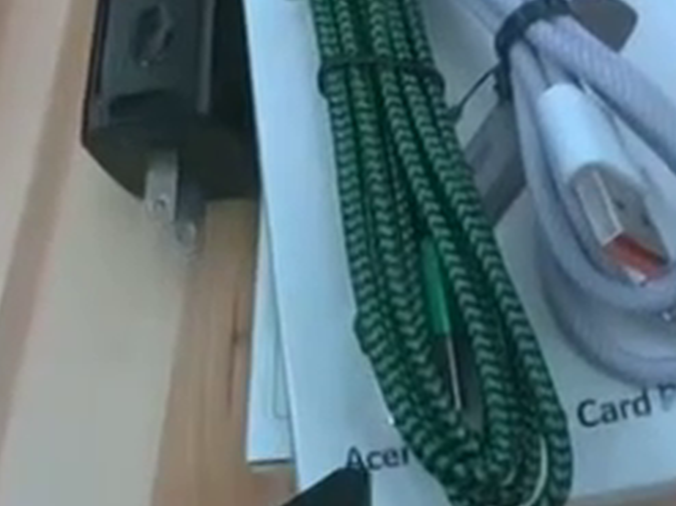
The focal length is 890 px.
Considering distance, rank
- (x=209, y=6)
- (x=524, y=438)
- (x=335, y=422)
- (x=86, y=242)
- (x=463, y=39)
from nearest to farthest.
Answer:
(x=524, y=438)
(x=335, y=422)
(x=463, y=39)
(x=209, y=6)
(x=86, y=242)

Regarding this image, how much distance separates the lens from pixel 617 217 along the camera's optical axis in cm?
12.2

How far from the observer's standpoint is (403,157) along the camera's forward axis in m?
0.14

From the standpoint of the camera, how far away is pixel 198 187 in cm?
19.7

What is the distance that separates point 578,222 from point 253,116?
8.0 centimetres

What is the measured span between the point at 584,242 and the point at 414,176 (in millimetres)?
29

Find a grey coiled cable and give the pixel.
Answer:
(625, 151)

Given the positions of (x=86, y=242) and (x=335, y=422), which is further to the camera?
(x=86, y=242)

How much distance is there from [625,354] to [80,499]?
0.12 meters

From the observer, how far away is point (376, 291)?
5.22 inches

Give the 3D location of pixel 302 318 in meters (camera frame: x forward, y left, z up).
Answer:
(0.152, 0.006, -0.011)

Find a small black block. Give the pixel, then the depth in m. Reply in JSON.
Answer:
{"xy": [165, 53], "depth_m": 0.184}

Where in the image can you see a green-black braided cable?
[398, 206]

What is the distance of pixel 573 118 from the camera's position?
13.1 cm

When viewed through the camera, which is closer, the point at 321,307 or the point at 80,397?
the point at 321,307

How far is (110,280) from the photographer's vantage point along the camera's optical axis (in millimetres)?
205

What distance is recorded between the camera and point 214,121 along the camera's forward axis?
17.8cm

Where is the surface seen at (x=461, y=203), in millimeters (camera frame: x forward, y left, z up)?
(135, -19, 7)

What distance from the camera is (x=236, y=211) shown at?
204 millimetres

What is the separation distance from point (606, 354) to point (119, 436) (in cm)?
10.7
